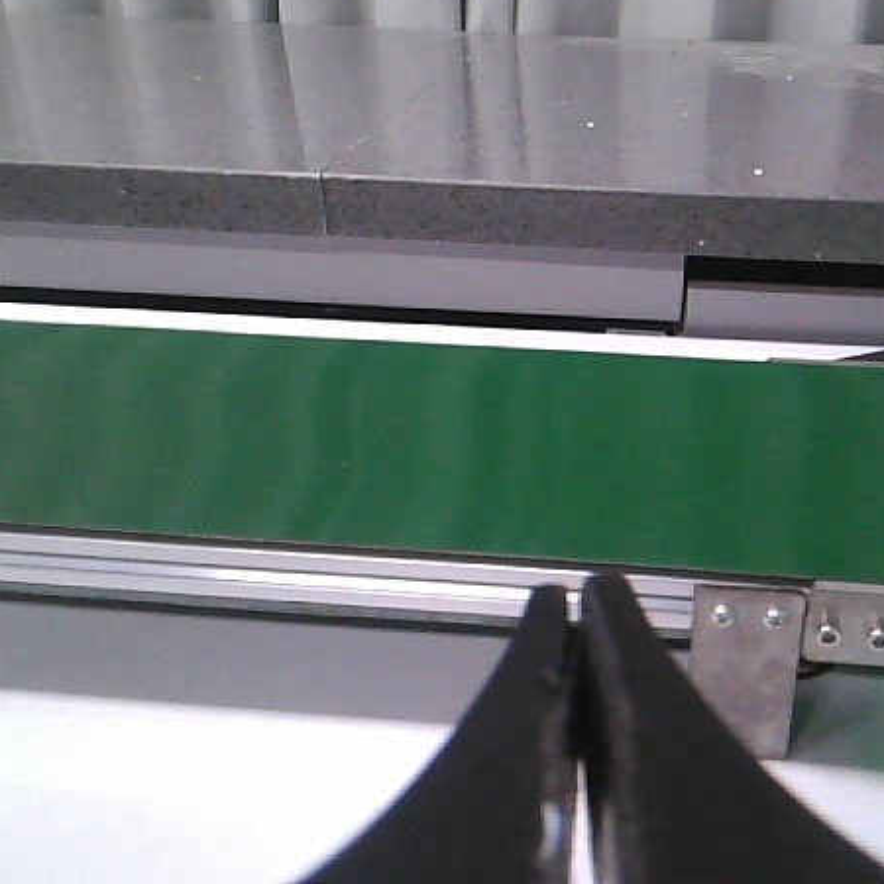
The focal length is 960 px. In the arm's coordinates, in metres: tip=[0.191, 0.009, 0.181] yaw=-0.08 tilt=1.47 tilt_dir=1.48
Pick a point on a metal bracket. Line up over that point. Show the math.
Metal bracket: pixel (745, 629)
Spot straight below the gripper: below the picture
Error right in the picture ≈ 0.054 m
Error up in the picture ≈ 0.145 m
Picture right, in the arm's axes = (cos(yaw), sin(yaw)) = (cos(-0.08), sin(-0.08)) = (0.997, -0.080)
Picture up, in the arm's axes = (-sin(yaw), cos(yaw)) = (0.080, 0.997)
Move = error right × picture right + error up × picture up = 0.054 × (0.997, -0.080) + 0.145 × (0.080, 0.997) = (0.065, 0.140) m
Goal = tip + move = (0.191, 0.009) + (0.065, 0.140) = (0.256, 0.149) m
Distance to move = √(0.065² + 0.140²) = 0.154 m
Lined up already (within 0.02 m)? 0.154 ≥ 0.02, so no
